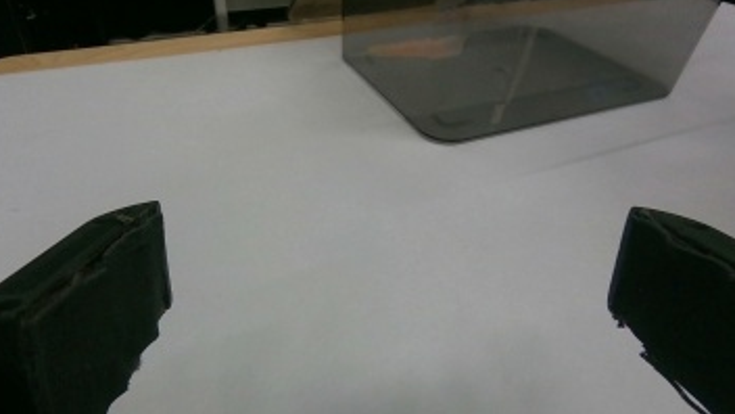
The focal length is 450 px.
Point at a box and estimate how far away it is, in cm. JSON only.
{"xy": [502, 42], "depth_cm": 25.2}
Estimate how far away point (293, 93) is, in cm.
33.7
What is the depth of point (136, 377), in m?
0.164
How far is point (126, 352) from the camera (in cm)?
7.3
